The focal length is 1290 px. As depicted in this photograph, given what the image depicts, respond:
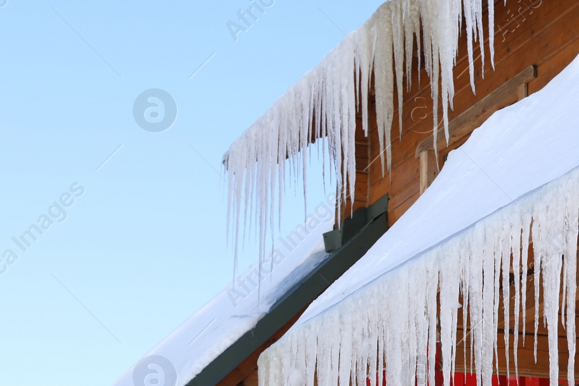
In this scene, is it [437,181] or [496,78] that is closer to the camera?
[437,181]

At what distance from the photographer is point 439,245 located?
19.2 feet

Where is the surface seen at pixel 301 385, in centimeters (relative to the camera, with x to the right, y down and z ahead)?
(6, 103, 688)

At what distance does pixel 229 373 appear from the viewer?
9.89 meters

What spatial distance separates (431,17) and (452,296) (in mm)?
4242

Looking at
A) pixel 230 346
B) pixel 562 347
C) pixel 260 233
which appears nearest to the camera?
pixel 562 347

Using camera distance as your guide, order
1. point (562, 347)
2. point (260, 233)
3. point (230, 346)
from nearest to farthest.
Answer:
point (562, 347)
point (230, 346)
point (260, 233)

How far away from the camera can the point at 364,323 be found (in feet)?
20.5

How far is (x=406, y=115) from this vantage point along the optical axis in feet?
36.5

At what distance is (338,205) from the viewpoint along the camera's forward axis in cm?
1175

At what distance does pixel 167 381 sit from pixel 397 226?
3.11 metres

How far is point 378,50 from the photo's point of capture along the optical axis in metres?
10.2

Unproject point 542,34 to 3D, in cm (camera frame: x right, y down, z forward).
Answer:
(181, -113, 930)

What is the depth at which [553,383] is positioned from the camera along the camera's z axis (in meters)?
5.62

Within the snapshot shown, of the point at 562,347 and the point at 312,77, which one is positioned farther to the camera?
the point at 312,77

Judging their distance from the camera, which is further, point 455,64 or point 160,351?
point 160,351

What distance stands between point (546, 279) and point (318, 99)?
5854 mm

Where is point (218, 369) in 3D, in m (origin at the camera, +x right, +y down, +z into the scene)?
(-0.54, 1.34, 9.75)

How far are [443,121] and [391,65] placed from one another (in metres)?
0.70

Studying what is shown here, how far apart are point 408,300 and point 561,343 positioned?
1.90 m

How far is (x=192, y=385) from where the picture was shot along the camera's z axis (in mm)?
9778

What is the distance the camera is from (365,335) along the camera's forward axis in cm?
627

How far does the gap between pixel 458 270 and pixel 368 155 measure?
625 cm
